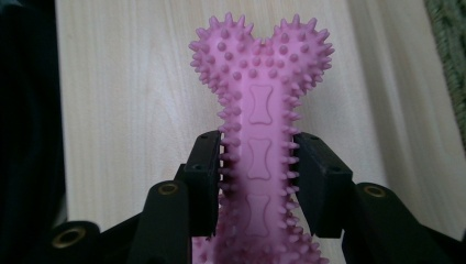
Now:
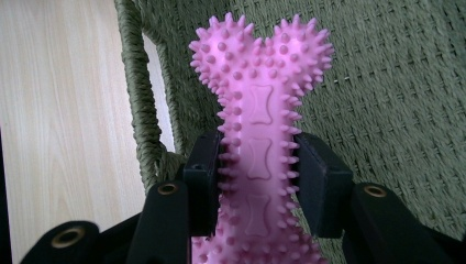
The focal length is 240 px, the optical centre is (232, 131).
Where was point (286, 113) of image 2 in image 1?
moved
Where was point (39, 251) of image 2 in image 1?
on the gripper
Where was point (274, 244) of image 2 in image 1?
moved
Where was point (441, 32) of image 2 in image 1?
out of view
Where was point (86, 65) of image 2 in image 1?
out of view
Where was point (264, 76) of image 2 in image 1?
moved
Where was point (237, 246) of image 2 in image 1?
moved
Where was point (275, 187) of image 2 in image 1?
moved
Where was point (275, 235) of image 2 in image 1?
moved
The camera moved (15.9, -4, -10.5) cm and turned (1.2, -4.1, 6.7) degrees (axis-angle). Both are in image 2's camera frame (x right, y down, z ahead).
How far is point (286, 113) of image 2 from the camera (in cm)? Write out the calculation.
Same point in image 1: it moved, so can't triangulate
Depth by eye ≈ 8.1 cm
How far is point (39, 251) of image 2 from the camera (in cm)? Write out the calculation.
Same point in image 1: it moves with the camera, so can't triangulate
Depth by eye ≈ 4.7 cm
